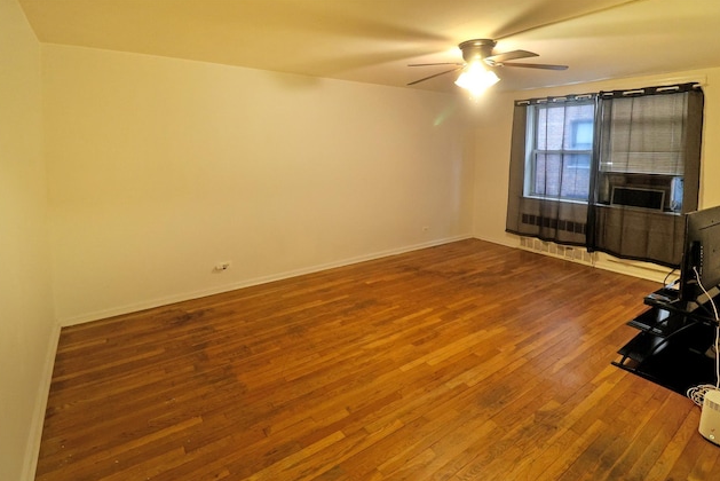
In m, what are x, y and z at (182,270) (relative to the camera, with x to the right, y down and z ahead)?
(-1.79, 0.31, 3.97)

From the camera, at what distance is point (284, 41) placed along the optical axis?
3.03 m

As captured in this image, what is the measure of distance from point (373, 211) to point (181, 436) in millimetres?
3722

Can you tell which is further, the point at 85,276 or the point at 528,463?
the point at 85,276

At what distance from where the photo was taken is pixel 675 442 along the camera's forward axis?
2.08 meters

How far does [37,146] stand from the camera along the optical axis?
9.41 ft

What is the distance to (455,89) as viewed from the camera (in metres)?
5.45

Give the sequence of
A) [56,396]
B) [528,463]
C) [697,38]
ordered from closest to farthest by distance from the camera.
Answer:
[528,463], [56,396], [697,38]

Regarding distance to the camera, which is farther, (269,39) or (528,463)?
(269,39)

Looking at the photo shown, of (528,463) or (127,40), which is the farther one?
(127,40)

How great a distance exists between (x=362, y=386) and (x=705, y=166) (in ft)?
14.0

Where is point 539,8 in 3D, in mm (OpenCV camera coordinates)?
(1044, -1347, 2290)

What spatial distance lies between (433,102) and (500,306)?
3224 mm

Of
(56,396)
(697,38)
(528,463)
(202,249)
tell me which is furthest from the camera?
(202,249)

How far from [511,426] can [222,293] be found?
308 centimetres

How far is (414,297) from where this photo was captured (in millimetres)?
4084

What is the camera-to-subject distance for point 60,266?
3.34 meters

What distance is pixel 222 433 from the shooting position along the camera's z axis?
7.06 ft

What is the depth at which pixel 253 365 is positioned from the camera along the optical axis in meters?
2.82

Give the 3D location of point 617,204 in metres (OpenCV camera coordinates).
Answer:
(3.12, -0.44, 4.77)

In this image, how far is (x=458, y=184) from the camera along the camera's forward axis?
628 centimetres

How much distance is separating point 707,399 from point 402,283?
2.79m

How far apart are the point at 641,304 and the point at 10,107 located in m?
5.15
